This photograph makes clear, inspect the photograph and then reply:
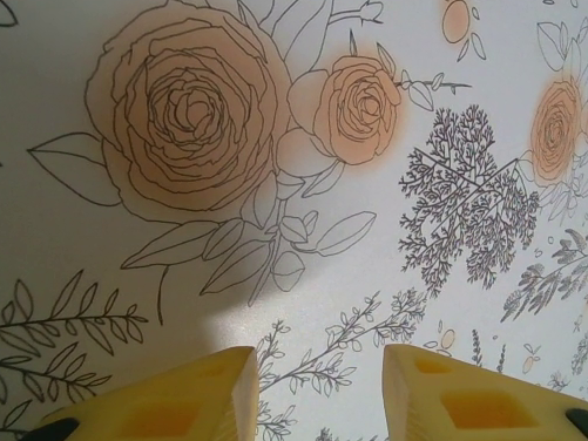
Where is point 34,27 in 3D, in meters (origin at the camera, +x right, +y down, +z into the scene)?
(-0.038, -0.029, 0.067)

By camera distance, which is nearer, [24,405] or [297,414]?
[24,405]

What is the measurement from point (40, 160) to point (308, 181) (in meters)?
0.054

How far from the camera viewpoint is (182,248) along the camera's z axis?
9.0 centimetres

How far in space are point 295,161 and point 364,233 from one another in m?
0.031

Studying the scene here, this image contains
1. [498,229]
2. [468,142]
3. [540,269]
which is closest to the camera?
[468,142]

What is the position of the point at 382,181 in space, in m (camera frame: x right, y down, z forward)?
(0.023, -0.010, 0.119)

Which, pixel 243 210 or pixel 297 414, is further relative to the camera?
pixel 297 414

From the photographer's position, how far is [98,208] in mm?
79

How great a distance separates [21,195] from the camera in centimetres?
7.2

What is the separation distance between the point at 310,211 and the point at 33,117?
0.193ft

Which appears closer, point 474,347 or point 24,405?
point 24,405

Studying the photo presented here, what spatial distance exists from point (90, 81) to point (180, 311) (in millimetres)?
46

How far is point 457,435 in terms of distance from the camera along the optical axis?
0.193 feet

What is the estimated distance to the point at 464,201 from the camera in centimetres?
14.4

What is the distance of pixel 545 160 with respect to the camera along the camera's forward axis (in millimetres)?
170

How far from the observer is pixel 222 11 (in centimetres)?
8.3

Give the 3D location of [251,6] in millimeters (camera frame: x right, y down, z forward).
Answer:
(-8, -41, 86)

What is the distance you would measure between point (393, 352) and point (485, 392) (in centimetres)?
1.9

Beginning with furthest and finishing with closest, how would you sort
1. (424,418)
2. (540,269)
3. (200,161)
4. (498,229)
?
(540,269) > (498,229) > (200,161) > (424,418)

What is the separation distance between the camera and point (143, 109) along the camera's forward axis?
79 mm

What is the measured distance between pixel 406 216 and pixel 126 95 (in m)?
0.081

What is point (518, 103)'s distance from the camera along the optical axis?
150 mm
